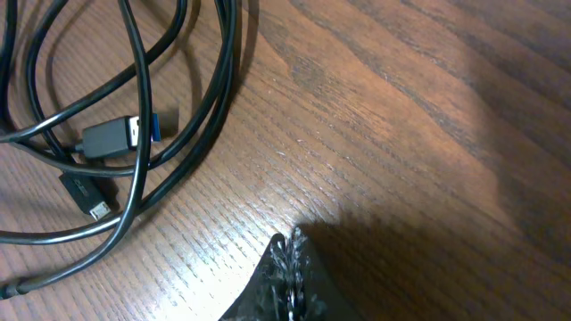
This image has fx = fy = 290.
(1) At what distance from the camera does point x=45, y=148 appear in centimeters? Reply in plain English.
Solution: 13 cm or so.
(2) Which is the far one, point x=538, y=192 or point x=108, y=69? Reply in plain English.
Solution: My answer is point x=108, y=69.
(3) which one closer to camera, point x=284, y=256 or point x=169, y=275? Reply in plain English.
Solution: The closer one is point x=284, y=256.
